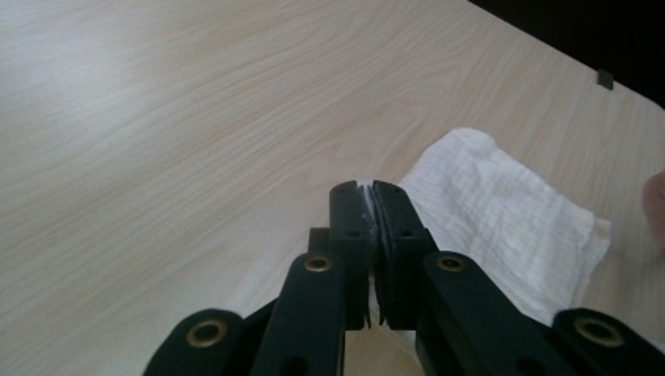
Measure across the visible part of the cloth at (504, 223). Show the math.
True size: about 14.6 cm
Edges: (418, 161), (587, 283)
Apparent size = sqrt((587 - 418)^2 + (283 - 161)^2) = 208 px
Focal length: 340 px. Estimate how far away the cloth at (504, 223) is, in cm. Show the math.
Depth = focal length * true size / apparent size = 340 * 14.6 / 208 = 23.9 cm
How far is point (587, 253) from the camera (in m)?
0.253
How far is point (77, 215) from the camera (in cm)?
18.4
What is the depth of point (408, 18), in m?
0.423
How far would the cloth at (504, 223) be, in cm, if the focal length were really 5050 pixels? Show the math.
Depth = focal length * true size / apparent size = 5050 * 14.6 / 208 = 354.5 cm
